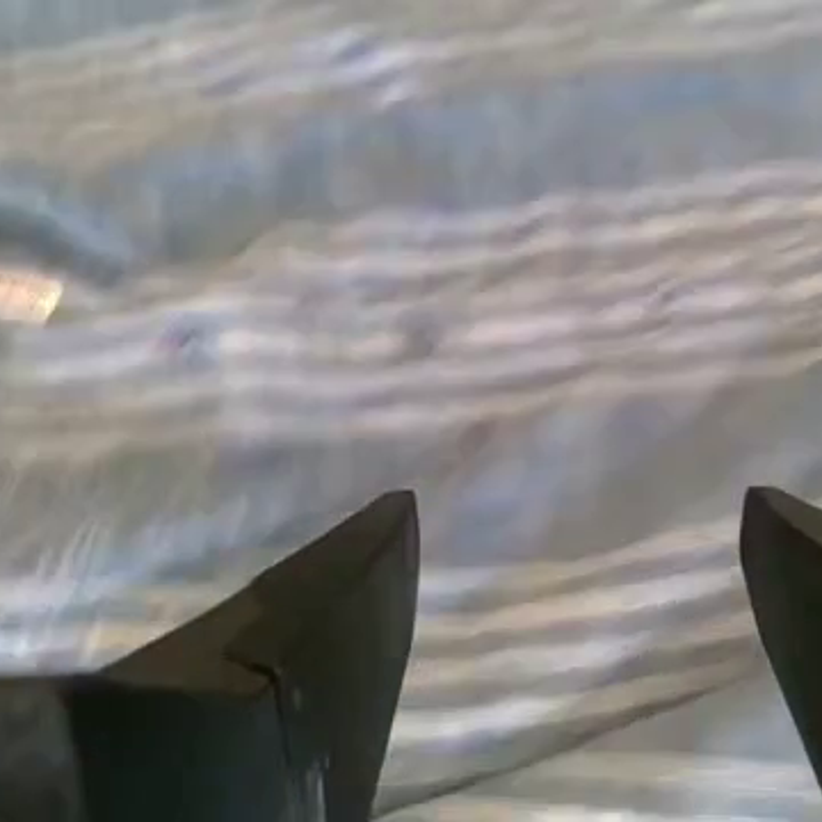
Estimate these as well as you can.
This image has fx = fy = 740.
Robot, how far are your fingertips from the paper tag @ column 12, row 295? 29.5 centimetres
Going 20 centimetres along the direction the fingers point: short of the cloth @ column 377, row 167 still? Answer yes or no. yes
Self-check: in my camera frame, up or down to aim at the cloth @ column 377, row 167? up
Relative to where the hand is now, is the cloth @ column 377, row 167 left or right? left
